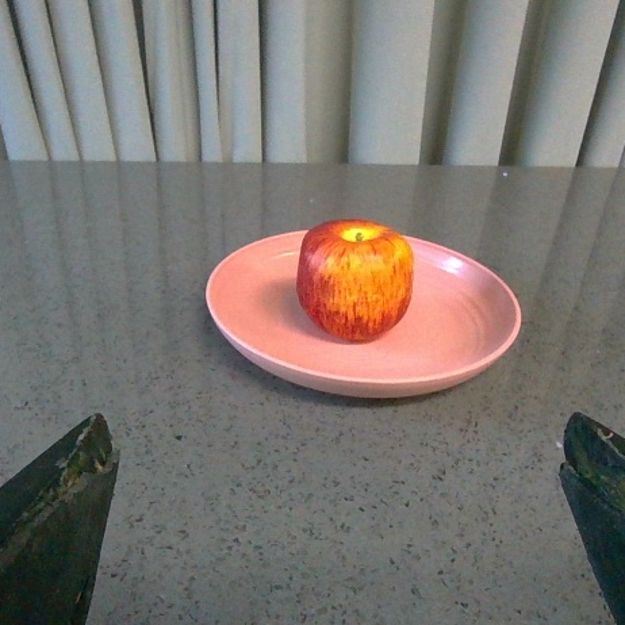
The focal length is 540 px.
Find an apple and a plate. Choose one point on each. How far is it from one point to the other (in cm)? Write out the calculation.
Apple: pixel (353, 280), depth ≈ 29.7 cm
Plate: pixel (459, 326), depth ≈ 34.7 cm
Gap across the image ≈ 8.0 cm
Depth gap = 34.7 − 29.7 = 5.0 cm
Total distance = √(gap across the image² + depth gap²) = √(8.0² + 5.0²) = 9.4 cm
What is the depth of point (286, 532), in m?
0.220
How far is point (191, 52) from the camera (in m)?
0.647
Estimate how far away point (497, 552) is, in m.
0.213
